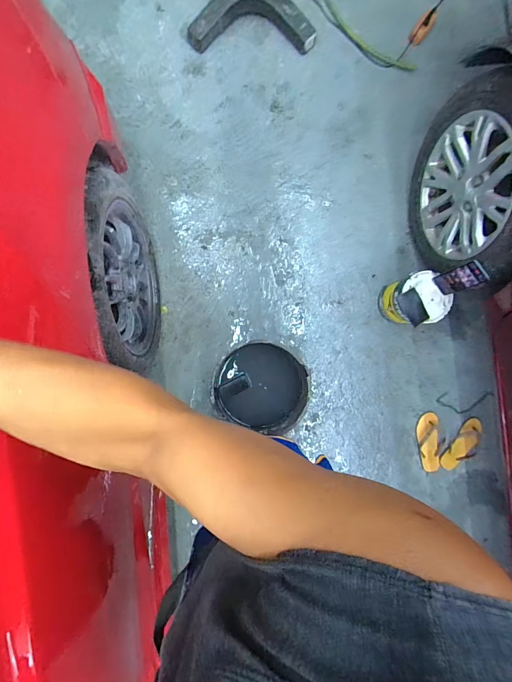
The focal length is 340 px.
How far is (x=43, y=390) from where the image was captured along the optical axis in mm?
261

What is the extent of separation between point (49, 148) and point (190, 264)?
71.4 centimetres

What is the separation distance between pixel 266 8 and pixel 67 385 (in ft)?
5.363

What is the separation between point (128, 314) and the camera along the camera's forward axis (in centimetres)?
94.7

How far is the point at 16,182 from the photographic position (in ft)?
1.642

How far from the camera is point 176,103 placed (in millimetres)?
1282

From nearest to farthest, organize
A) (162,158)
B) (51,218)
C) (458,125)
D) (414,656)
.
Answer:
1. (414,656)
2. (51,218)
3. (458,125)
4. (162,158)

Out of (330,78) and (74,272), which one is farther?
(330,78)

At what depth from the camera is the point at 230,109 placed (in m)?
1.293

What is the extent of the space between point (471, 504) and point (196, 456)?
60.84 inches

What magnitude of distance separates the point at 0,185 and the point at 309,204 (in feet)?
3.514

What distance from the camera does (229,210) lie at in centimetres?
129.7

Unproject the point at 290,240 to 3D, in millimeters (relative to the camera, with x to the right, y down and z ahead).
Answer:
(133, -389, 1300)

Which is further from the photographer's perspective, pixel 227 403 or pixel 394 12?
pixel 394 12

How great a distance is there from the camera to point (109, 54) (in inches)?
49.80

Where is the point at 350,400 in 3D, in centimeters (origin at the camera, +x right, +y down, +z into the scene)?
(37.6, 23.7, 134.2)

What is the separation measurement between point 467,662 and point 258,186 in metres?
1.380

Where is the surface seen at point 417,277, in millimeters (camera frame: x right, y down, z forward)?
(546, -215, 1139)

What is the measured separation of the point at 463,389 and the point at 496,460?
0.291 m

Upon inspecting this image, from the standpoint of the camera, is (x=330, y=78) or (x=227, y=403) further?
(x=330, y=78)

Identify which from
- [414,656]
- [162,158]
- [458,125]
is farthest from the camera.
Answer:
[162,158]

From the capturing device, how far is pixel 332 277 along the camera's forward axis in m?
1.331

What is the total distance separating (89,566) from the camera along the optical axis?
650mm
